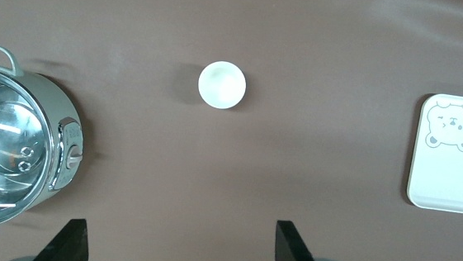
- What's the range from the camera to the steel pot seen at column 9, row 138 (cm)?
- 55.2 cm
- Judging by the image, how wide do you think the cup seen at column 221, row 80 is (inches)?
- 3.0 in
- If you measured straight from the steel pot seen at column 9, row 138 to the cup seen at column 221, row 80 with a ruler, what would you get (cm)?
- 38.0 cm
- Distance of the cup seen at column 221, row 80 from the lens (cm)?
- 52.8 cm
